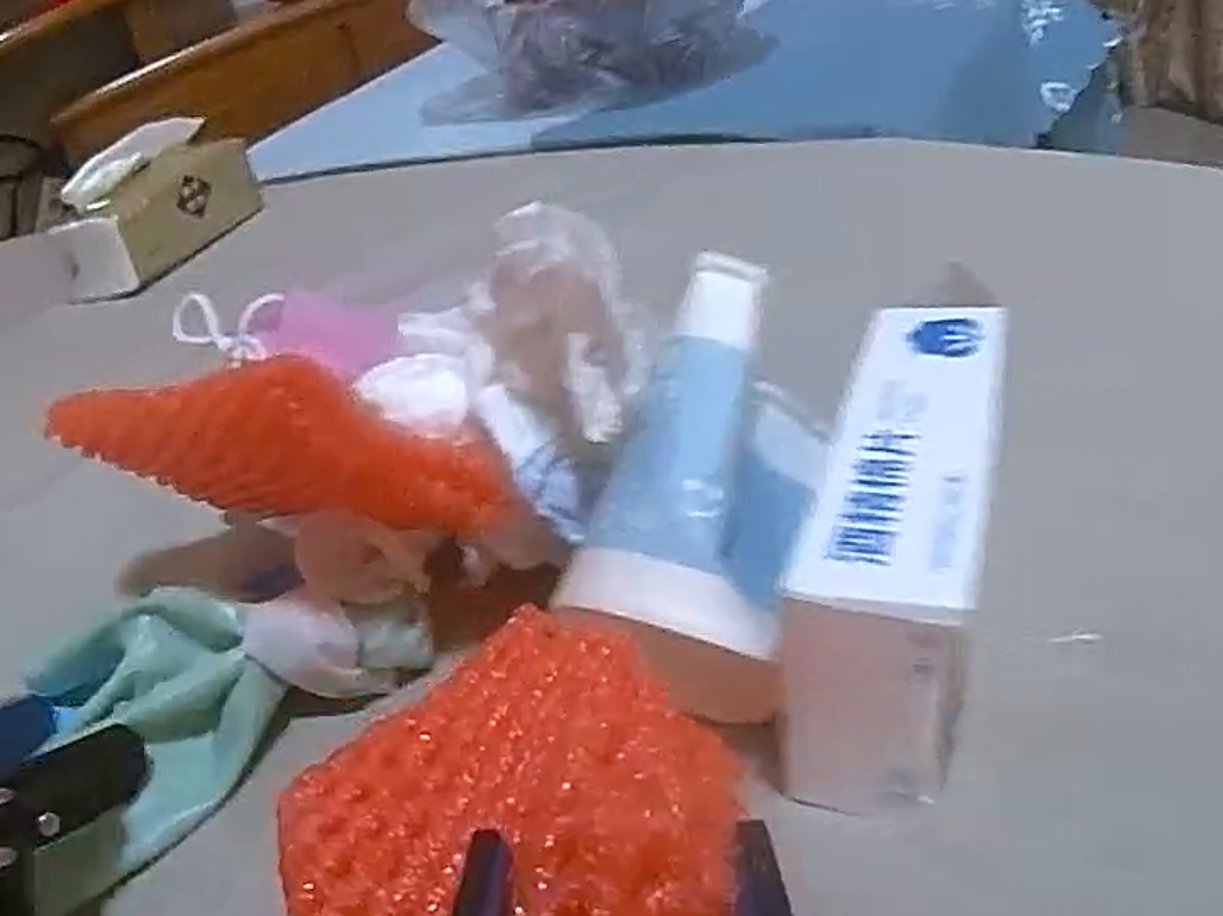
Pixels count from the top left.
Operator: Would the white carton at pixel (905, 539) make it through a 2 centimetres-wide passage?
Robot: No.
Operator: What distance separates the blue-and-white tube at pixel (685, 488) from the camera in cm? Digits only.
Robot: 18.9
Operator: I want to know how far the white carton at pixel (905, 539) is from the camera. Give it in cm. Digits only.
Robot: 16.9
